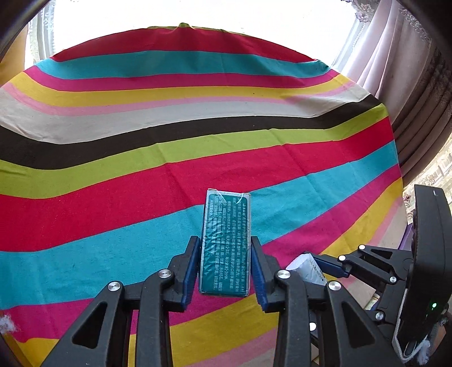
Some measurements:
**Question:** What gripper opening do I need for the teal foil-wrapped box @ (226, 227) in mm?
**Answer:** 30

**Question:** Out of the teal foil-wrapped box @ (226, 227) and the striped cloth @ (118, 131), which one is the farther away?
**Answer:** striped cloth

**Question:** Checking: how far is the teal foil-wrapped box @ (226, 227) from the striped cloth @ (118, 131) in mm?
**Answer:** 229

